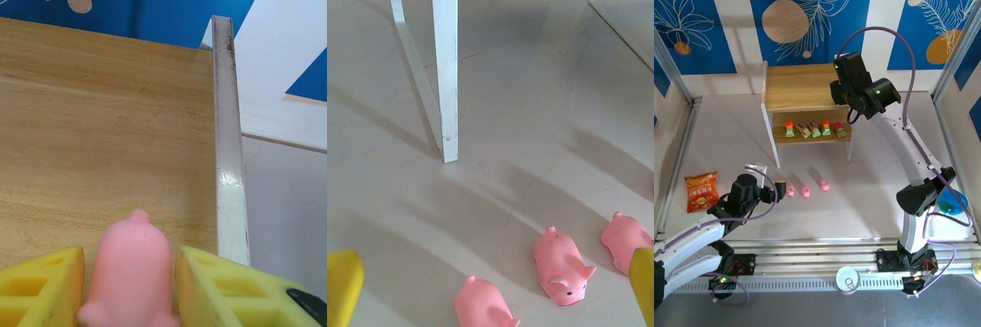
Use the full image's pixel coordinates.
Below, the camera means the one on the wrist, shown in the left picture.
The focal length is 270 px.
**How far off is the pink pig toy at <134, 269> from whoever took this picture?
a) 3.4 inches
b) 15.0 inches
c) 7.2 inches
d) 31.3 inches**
a)

